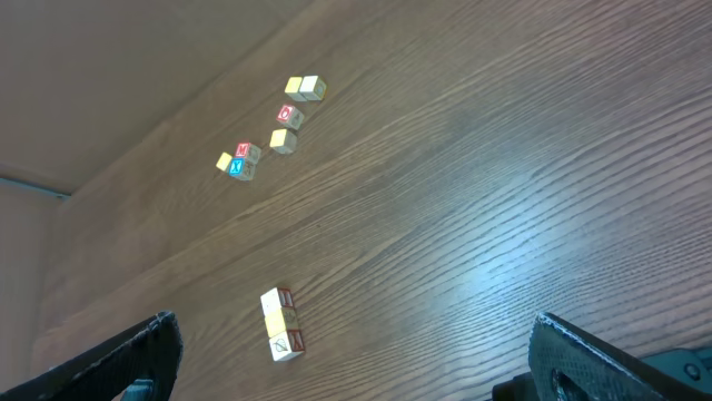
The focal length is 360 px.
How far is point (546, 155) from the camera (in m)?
0.40
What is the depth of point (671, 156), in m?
0.34
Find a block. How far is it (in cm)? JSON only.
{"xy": [287, 341], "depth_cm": 46.5}
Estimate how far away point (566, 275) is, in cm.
35.5
